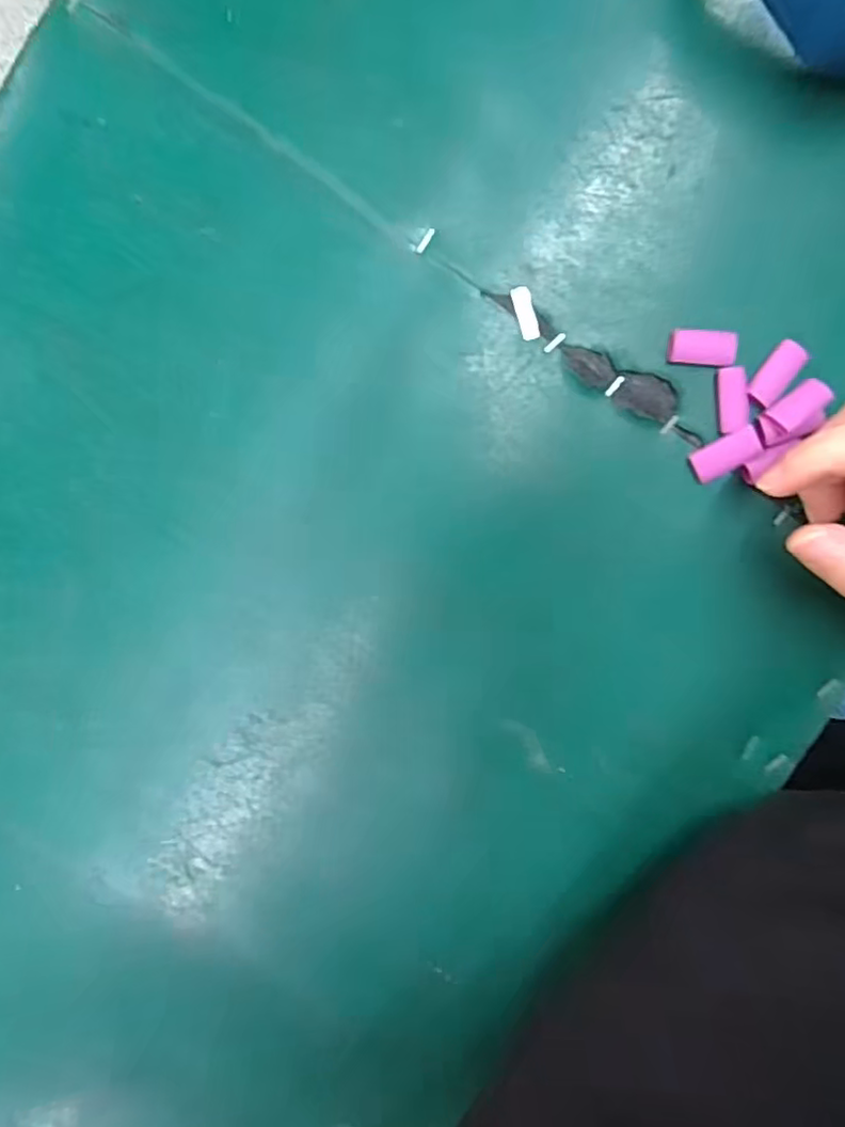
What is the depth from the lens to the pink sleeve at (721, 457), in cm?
25.8
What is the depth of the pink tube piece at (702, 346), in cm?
25.4
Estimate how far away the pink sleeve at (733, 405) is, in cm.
25.6
